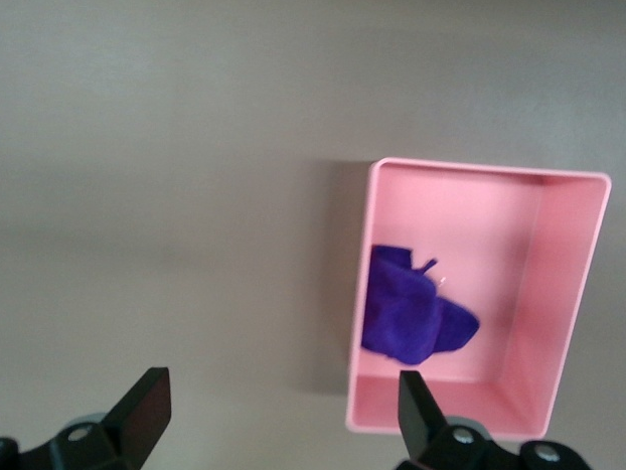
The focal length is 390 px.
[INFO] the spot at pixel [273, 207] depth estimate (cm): 50.0
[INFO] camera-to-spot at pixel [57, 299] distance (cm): 53.2
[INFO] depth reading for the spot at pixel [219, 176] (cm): 49.0
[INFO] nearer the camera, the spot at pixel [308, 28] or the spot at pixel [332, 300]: spot at pixel [308, 28]
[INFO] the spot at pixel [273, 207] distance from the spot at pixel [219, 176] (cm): 7.7
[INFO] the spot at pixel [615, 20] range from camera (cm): 44.4
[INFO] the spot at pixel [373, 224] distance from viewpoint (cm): 50.4
